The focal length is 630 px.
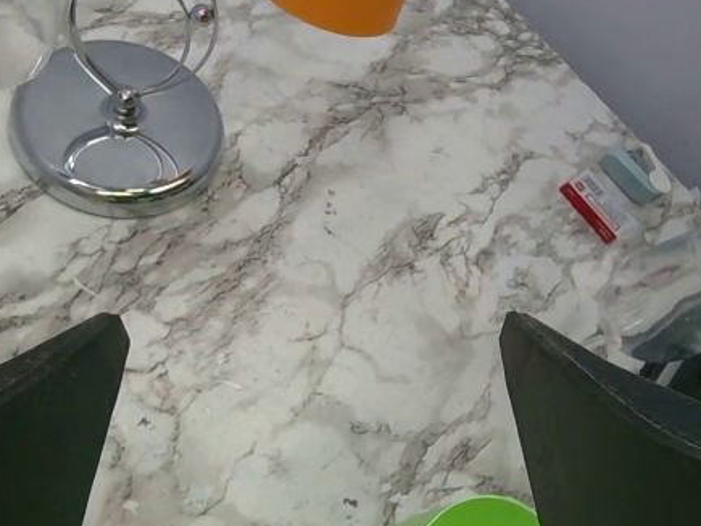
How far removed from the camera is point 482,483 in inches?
17.33

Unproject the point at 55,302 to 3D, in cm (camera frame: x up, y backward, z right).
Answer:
(-2.4, -38.8, -18.3)

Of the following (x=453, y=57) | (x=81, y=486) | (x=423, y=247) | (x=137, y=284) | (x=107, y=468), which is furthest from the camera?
(x=453, y=57)

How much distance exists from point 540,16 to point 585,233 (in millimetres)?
298

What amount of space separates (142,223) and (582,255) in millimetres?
385

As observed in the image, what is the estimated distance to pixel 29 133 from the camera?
411mm

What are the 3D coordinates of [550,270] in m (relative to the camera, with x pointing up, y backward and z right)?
(-0.006, -0.555, 0.175)

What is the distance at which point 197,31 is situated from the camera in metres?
0.53

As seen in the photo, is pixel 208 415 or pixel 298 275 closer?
pixel 208 415

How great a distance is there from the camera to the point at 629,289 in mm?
394

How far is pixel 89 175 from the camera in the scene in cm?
41.4

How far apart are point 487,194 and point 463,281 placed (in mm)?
100

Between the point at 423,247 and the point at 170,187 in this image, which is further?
the point at 423,247

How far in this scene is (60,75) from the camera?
1.437ft

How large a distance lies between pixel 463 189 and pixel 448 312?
0.410 feet

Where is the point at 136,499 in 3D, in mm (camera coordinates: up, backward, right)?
(-133, -356, -121)

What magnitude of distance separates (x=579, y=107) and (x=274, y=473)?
510 millimetres

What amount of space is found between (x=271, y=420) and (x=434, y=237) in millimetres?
207

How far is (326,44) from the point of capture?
58.2 cm

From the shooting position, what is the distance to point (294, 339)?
1.432 ft

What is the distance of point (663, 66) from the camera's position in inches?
26.67

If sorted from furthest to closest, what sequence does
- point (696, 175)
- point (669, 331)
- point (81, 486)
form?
point (696, 175) → point (669, 331) → point (81, 486)

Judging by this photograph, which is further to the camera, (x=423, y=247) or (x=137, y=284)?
(x=423, y=247)
